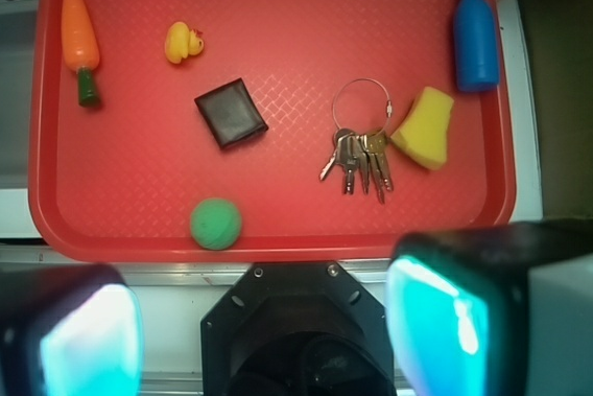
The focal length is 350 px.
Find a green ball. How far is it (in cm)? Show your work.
Position in the image: (215, 223)
Opposite edges: (215, 199), (215, 250)
Size in pixels = 250 − 199 = 51 px
Actual size ≈ 4.0 cm
Distance = focal length × actual size / size in pixels = 350 × 4.0 / 51 = 27.5 cm
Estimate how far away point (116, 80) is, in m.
0.301
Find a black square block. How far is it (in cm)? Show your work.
Position in the image: (230, 113)
Opposite edges: (216, 88), (245, 139)
Size in pixels = √((245 − 216)² + (139 − 88)²) = 59 px
Actual size ≈ 4.7 cm
Distance = focal length × actual size / size in pixels = 350 × 4.7 / 59 = 27.9 cm
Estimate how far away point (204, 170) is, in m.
0.298
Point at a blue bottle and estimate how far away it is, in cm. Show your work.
Position in the image: (475, 31)
Opposite edges: (453, 30), (494, 28)
Size in pixels = √((494 − 453)² + (30 − 28)²) = 41 px
Actual size ≈ 3.6 cm
Distance = focal length × actual size / size in pixels = 350 × 3.6 / 41 = 30.7 cm
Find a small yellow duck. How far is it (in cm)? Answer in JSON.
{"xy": [182, 42], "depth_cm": 29.0}
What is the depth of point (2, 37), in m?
0.314
